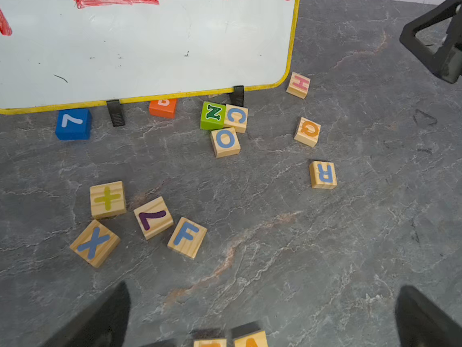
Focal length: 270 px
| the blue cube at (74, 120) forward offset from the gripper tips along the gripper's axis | 8.8 in. |
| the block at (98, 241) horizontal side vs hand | Left. |
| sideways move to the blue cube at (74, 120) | 7.9 in to the left. |
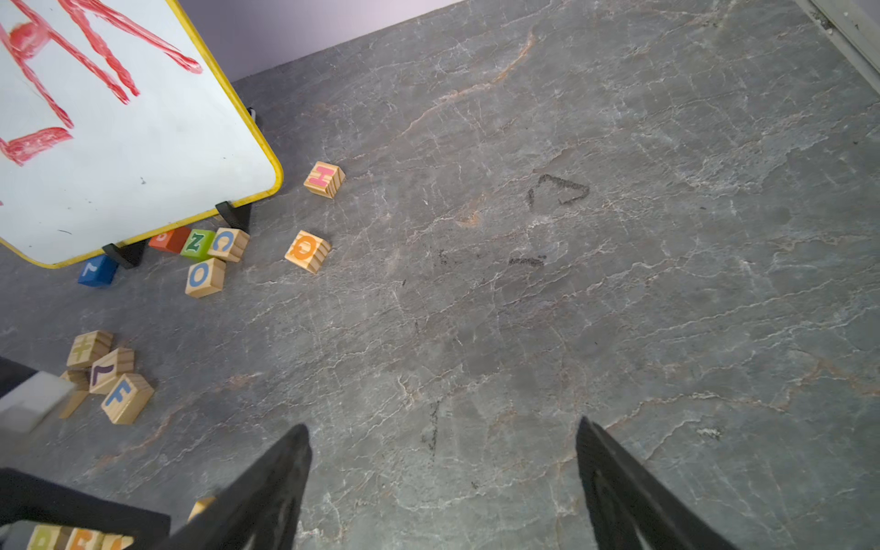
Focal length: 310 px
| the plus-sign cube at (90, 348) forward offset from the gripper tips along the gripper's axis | 6.9 in. |
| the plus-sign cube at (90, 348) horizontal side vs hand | Left. |
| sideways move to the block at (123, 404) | 11.2 in to the left. |
